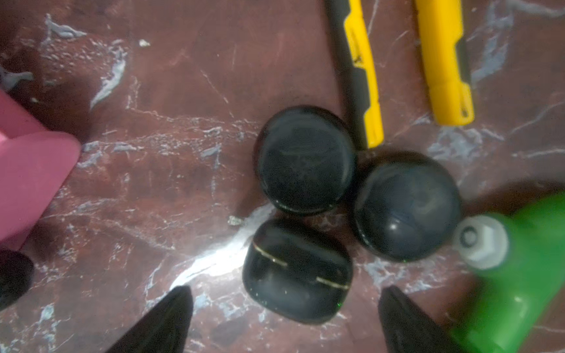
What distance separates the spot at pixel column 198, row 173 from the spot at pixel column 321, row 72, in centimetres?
I get 8.4 centimetres.

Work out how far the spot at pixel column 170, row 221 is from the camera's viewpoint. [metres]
Approximately 0.132 metres.

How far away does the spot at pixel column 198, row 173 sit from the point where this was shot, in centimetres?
12.5 centimetres, roughly.

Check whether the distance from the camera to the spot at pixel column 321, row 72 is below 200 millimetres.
Yes

